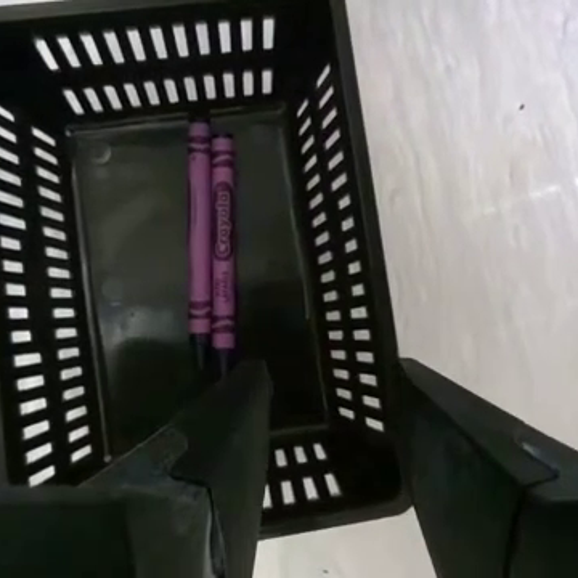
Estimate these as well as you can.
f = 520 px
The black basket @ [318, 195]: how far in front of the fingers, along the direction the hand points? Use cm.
9.0

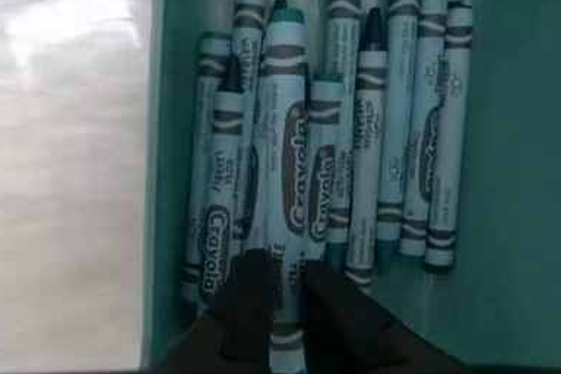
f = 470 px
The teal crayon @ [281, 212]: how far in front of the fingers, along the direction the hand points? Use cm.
1.8

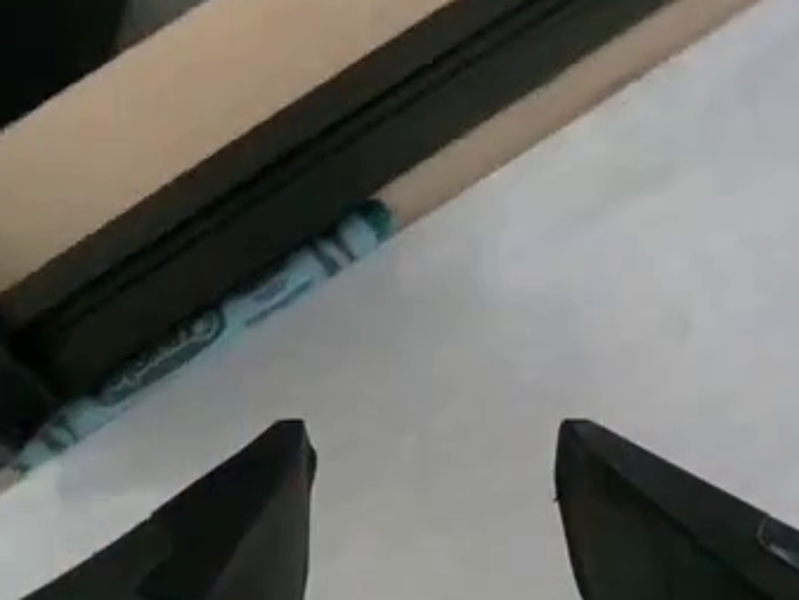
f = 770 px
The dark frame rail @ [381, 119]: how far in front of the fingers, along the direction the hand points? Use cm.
4.3

